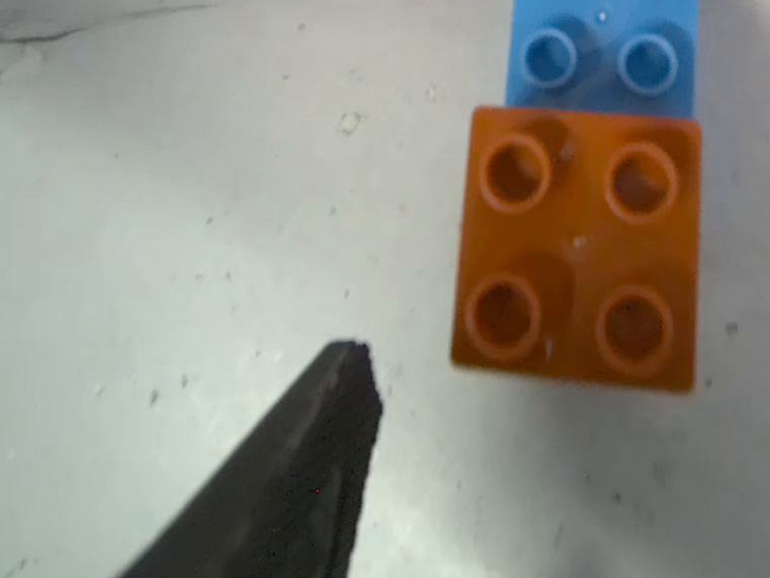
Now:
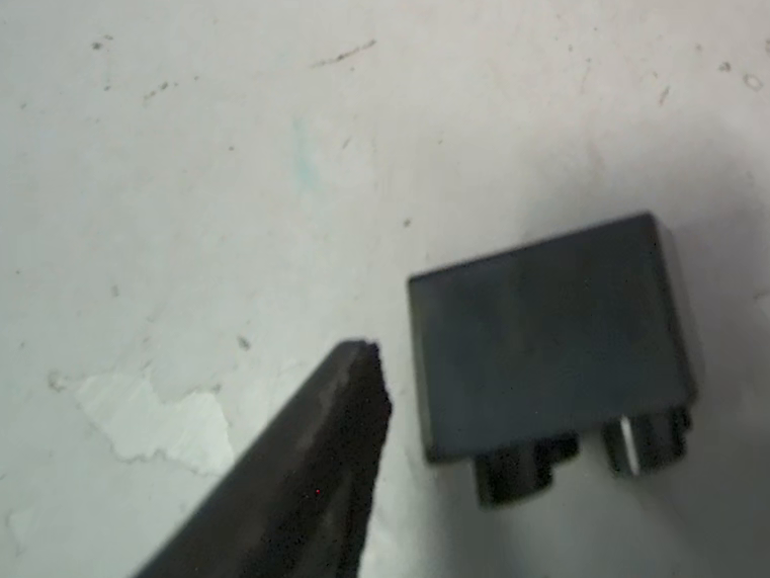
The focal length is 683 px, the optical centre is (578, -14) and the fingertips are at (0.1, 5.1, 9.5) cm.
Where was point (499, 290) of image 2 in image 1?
out of view
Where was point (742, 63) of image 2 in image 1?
[630, 492]
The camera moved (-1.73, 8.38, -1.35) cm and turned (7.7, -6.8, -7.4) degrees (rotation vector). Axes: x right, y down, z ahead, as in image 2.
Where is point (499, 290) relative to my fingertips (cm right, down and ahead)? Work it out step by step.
Match in image 1: out of view, so can't triangulate
Depth ≈ 8.3 cm
Right of the camera ≈ -1.0 cm
Down from the camera ≈ 3.5 cm
Offset = (right, down, depth) - fingertips = (-1.0, 3.5, 8.3) - (0.1, 5.1, 9.5) = (-1.1, -1.6, -1.2) cm
Would the fingertips close on that exact spot? no
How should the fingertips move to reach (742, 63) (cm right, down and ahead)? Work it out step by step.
Match in image 1: (630, 492)
Lens distortion: small
With the camera's turn undone = (630, 492) rotated by (-7.7, 6.8, 7.4) degrees = (643, 667)
Parallax in y = 667 - 63 = 604 px
Pixels from centre = 667 - (-14) = 681 px
Depth = (focal length × move down - pixels from centre × move ahead) / parallax = (683 × 8.38 - 681 × (-1.35)) / 604 = (5723.54 - (-919.35)) / 604 = 6642.89 / 604 = 11.0 cm
Right of the camera = (x - centre x) × depth / focal length = (742 - 578) × 11.0 / 683 = 2.6 cm
Down from the camera = (y - centre y) × depth / focal length = (63 - (-14)) × 11.0 / 683 = 1.2 cm
Offset = (right, down, depth) - fingertips = (2.6, 1.2, 11.0) - (0.1, 5.1, 9.5) = (2.5, -3.9, 1.5) cm
Would the fingertips close on that exact spot? no
